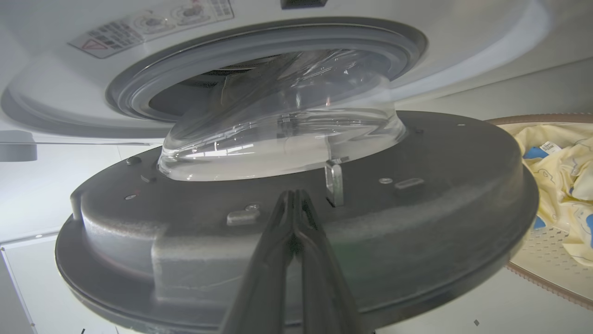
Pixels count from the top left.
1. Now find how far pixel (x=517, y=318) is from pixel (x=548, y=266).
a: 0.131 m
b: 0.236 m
b
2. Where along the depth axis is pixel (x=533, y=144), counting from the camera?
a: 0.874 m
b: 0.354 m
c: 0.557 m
b
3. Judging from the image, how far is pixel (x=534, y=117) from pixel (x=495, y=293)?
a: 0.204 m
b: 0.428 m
b
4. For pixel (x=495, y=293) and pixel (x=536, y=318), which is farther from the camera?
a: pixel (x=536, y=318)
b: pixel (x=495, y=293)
b
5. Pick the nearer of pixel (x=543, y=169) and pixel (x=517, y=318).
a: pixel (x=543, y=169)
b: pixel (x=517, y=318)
a
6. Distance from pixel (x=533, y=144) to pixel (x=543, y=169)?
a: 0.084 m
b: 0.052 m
b
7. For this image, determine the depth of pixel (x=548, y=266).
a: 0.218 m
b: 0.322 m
b
